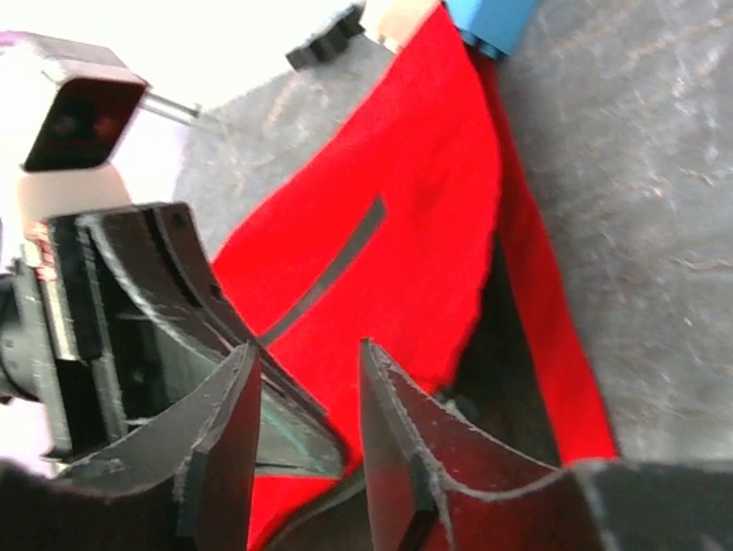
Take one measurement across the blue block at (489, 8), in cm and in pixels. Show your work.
Physical size ≈ 4.2 cm
Edges: (447, 8), (534, 8)
Size in pixels = 534 − 447 = 87 px
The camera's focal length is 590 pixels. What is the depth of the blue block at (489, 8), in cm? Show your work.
Depth = focal length × physical size ÷ size in pixels = 590 × 4.2 ÷ 87 = 28.5 cm
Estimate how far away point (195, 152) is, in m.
0.752
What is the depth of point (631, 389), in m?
0.209
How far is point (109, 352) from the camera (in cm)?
20.8
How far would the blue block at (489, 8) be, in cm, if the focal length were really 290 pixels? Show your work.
Depth = focal length × physical size ÷ size in pixels = 290 × 4.2 ÷ 87 = 14.0 cm
